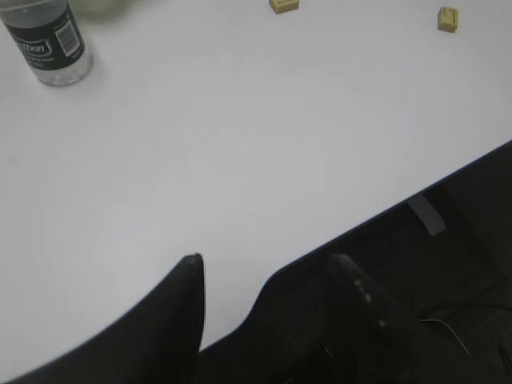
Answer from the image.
the bottle at (42,26) in-plane TCP correction: 18.7 cm to the left, 7.2 cm up
the bottle at (42,26) along-axis distance ahead of gripper: 26.3 cm
